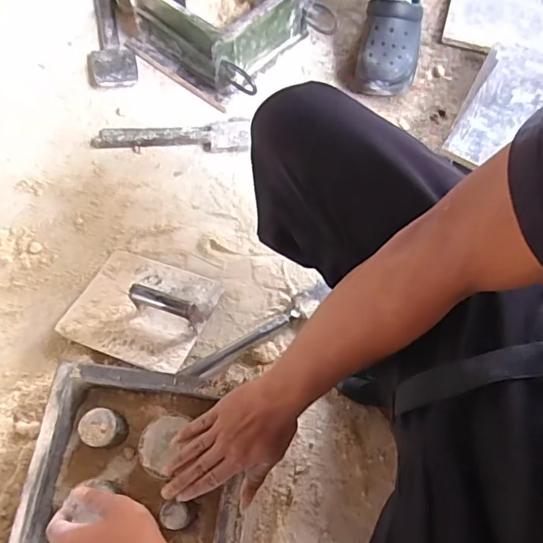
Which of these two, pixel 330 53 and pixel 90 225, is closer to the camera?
pixel 90 225

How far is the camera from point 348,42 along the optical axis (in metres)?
0.983

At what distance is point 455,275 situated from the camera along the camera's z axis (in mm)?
313

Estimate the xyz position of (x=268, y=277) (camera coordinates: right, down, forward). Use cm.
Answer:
(-0.1, 1.2, 80.3)

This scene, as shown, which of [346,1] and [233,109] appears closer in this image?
[233,109]

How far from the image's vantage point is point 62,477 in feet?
1.966

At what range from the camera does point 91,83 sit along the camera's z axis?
0.946 m

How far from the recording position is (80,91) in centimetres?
94.8

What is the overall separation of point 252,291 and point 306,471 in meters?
0.288

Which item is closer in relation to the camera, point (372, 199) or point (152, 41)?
point (372, 199)

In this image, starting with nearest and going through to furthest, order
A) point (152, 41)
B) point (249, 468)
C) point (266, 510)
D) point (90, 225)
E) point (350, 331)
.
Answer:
point (350, 331)
point (249, 468)
point (266, 510)
point (90, 225)
point (152, 41)

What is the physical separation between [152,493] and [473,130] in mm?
711

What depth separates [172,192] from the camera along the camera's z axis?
864mm

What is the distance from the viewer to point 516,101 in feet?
2.634

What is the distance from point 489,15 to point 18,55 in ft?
2.996

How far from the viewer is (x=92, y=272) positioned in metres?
0.805

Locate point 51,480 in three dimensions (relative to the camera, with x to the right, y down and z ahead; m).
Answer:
(-0.247, 0.241, 0.573)

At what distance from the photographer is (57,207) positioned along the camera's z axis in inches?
33.84

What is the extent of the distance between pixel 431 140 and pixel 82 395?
70.7cm

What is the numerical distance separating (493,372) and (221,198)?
612 mm

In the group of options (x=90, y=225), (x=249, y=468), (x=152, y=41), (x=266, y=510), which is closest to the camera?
(x=249, y=468)

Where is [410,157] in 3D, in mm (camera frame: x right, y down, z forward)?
(126, -101, 435)

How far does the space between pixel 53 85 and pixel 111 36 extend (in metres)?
0.141
